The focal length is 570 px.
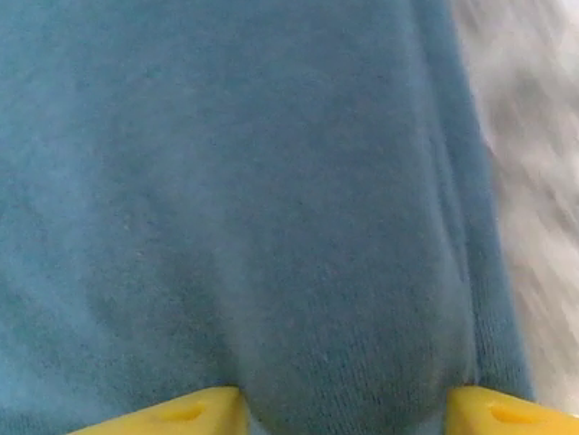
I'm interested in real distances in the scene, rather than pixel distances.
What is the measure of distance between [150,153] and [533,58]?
0.200 ft

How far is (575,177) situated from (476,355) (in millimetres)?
32

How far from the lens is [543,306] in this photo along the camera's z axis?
0.291 ft

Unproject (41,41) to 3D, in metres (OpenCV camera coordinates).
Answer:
(-0.039, -0.028, 0.093)

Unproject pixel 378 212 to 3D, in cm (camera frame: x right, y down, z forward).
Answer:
(1.4, -0.1, 8.6)

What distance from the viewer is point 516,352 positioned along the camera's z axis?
0.089 meters

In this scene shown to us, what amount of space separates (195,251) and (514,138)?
5.4cm

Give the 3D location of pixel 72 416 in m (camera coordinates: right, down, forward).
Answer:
(-0.040, 0.037, 0.109)

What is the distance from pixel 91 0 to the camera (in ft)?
0.294

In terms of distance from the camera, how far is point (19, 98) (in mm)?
96

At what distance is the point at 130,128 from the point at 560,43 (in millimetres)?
67

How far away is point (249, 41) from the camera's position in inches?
3.34

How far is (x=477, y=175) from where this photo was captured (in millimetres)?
84

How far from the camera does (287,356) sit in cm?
9.4

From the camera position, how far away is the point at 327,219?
88 mm

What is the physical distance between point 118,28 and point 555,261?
7.8cm

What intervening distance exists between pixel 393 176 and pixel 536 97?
24 mm

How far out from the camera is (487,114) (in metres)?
0.083
